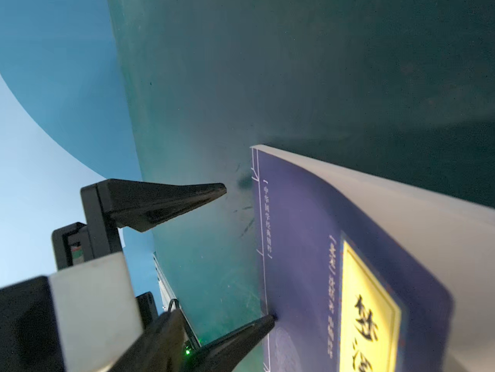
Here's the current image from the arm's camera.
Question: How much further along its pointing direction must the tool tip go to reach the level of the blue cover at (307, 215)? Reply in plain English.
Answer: It's 4.8 cm.

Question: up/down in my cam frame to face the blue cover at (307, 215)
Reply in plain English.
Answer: Go up to aim at the blue cover at (307, 215).

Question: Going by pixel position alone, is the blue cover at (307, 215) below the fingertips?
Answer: No.

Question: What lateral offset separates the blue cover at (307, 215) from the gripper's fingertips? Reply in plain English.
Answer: About 1.6 cm to the right, I think.

